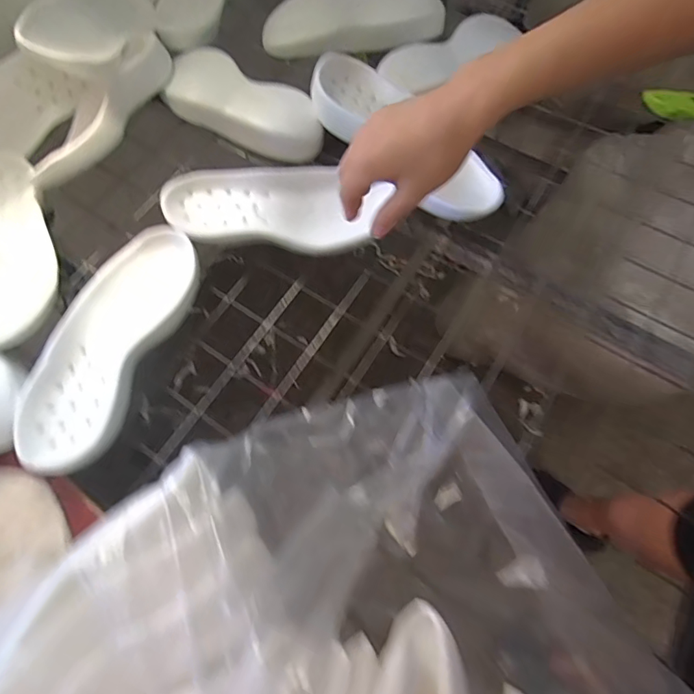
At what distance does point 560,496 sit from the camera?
1.208 meters

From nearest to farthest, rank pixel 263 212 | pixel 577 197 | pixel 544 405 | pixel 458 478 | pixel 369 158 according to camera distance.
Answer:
pixel 369 158 → pixel 458 478 → pixel 263 212 → pixel 577 197 → pixel 544 405

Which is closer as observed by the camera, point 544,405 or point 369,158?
point 369,158

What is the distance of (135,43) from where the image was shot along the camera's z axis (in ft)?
2.130

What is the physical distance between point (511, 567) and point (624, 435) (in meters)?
0.959

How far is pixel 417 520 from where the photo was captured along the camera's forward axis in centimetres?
49.8

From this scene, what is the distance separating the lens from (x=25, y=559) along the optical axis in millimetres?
452

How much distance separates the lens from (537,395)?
4.271ft

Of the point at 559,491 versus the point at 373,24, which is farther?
the point at 559,491

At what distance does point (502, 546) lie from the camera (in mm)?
492

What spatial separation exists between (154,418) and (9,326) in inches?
32.04

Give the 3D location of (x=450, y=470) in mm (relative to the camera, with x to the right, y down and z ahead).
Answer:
(109, 131, 522)

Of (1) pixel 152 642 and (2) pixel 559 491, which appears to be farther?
(2) pixel 559 491

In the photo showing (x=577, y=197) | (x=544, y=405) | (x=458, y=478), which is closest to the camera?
(x=458, y=478)

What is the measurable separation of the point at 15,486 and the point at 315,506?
31.3 centimetres

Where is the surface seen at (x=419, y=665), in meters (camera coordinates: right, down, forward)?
(0.057, 0.254, 0.400)

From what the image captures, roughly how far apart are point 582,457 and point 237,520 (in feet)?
3.625

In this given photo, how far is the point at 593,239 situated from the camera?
1.136 meters

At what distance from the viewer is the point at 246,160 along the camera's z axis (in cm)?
67.9

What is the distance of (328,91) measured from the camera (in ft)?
2.025

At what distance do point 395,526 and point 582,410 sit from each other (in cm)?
97.7

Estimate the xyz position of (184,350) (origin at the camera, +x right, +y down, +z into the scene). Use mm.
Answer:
(-464, 7, 1324)

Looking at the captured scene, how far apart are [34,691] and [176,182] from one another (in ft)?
1.752
